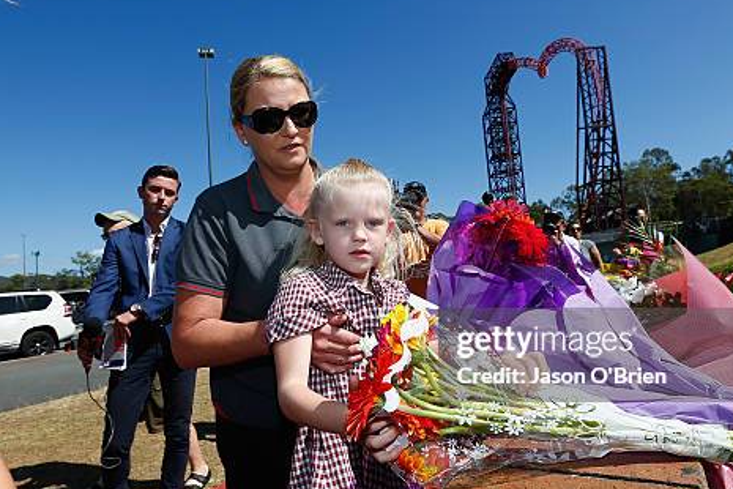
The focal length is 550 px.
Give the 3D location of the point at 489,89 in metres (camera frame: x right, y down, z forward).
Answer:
(6.83, -8.66, 30.88)

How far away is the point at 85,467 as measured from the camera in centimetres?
433

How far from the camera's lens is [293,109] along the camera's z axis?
5.49 feet

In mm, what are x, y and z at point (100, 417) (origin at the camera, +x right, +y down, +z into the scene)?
(-2944, 1905, 5972)

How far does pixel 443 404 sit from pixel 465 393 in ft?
0.18

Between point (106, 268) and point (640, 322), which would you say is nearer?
point (640, 322)

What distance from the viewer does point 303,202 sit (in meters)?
1.77

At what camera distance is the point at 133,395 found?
10.8ft

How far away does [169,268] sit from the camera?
3638 mm

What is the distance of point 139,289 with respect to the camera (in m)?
3.65

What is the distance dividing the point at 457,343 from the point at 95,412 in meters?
6.24

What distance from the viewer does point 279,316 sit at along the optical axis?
1378 millimetres

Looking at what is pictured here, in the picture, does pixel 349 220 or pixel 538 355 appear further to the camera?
pixel 349 220

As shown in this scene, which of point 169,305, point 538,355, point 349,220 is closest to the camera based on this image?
point 538,355

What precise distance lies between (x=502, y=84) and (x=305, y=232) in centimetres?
3105

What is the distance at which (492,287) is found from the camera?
1.53 meters

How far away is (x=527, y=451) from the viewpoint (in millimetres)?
1121

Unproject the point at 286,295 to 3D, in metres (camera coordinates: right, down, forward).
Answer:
(-0.21, 0.13, 1.42)

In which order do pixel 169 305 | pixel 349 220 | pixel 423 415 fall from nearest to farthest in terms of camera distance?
pixel 423 415 < pixel 349 220 < pixel 169 305

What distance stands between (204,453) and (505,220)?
3868 mm

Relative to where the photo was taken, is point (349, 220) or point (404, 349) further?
point (349, 220)

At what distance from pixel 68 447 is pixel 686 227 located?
4825 cm

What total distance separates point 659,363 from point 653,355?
0.02m
